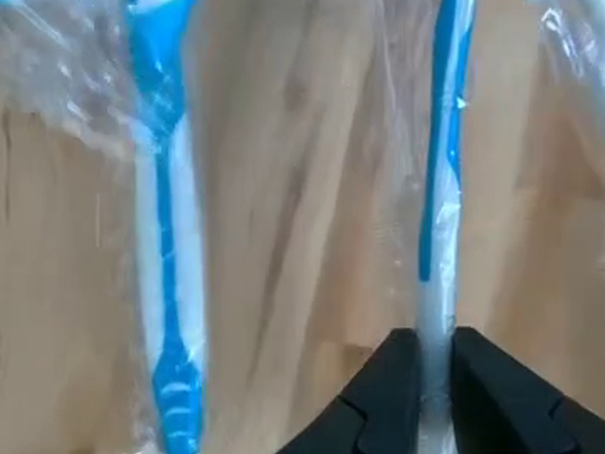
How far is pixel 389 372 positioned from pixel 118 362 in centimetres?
8.0

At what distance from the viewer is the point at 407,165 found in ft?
0.44

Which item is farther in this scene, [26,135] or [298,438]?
[26,135]

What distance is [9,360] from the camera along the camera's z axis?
0.14m

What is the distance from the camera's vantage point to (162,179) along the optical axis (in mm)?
140

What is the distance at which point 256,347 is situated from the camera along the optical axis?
0.13 meters

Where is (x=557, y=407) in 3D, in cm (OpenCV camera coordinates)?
(3.3, 2.3, 6.5)

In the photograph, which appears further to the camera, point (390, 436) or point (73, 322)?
point (73, 322)

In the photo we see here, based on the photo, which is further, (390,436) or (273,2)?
(273,2)

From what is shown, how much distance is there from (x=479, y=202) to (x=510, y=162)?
13mm

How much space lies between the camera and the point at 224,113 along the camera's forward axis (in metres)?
0.14

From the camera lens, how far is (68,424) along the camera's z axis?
0.14 meters

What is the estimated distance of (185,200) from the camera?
13.9 centimetres

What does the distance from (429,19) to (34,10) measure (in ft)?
0.32

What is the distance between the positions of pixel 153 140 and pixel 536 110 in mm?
96

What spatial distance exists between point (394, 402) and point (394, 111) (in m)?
0.09

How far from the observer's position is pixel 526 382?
7.4 centimetres

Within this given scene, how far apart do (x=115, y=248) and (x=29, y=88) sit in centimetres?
4.4

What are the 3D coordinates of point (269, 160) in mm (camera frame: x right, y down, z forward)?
(-7, -16, 138)

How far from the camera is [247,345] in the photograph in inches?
5.30

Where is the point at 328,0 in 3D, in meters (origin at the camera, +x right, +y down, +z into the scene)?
(0.007, -0.057, 0.141)
